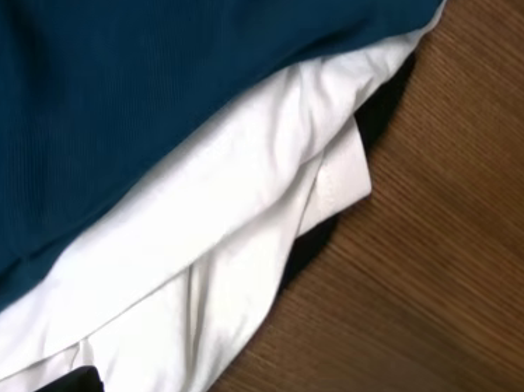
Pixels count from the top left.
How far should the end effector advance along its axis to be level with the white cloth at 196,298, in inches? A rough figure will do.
about 3in

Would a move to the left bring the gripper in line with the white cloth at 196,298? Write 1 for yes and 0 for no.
1

